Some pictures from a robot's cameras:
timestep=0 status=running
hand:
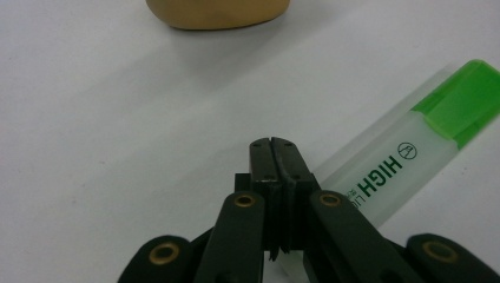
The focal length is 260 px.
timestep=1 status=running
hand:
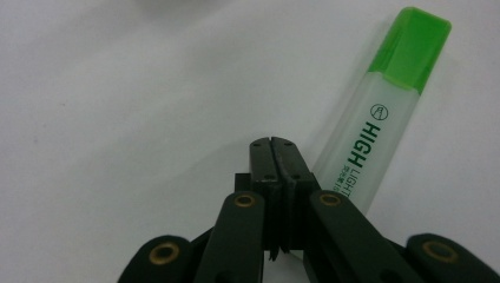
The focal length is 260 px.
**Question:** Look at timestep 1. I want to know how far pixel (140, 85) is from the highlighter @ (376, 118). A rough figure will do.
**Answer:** approximately 114mm

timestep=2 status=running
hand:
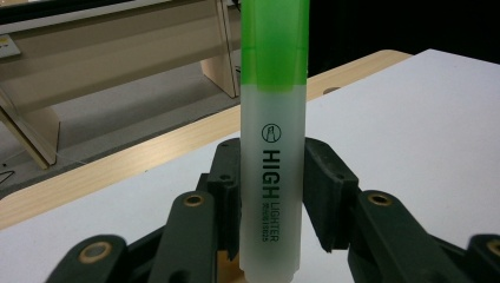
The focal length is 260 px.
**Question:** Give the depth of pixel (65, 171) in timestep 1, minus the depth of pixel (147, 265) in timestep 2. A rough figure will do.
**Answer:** 54mm

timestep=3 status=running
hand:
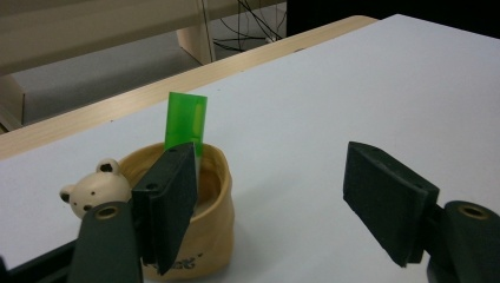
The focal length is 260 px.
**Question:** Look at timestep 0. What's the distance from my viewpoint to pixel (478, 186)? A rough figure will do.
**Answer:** approximately 109mm

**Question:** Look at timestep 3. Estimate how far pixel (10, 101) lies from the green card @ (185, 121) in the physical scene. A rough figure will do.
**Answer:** approximately 1931mm

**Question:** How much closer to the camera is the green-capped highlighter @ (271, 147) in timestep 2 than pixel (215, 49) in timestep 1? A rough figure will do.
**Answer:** 47mm

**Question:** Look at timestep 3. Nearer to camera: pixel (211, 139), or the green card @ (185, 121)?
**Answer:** the green card @ (185, 121)

